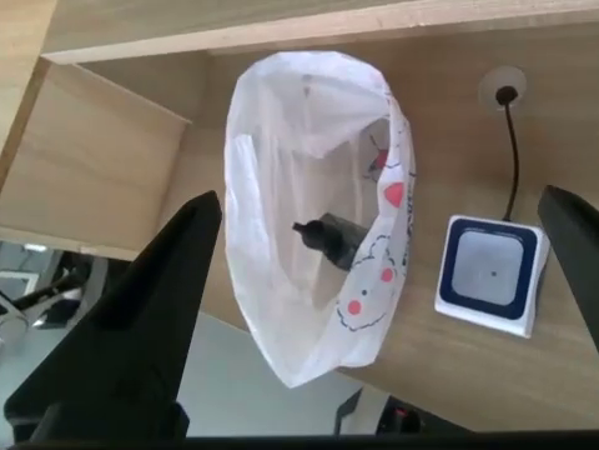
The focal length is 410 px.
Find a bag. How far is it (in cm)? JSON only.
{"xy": [317, 133], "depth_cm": 53.1}
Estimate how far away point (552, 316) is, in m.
0.420
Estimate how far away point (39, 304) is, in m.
1.662
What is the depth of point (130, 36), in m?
0.456
